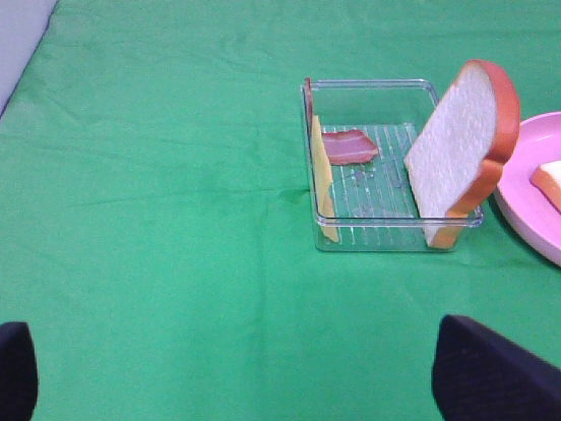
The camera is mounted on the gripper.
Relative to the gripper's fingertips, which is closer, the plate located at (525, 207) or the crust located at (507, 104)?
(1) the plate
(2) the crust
2
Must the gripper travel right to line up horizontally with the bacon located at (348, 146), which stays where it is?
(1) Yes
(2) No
1
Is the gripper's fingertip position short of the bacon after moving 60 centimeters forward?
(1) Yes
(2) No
2
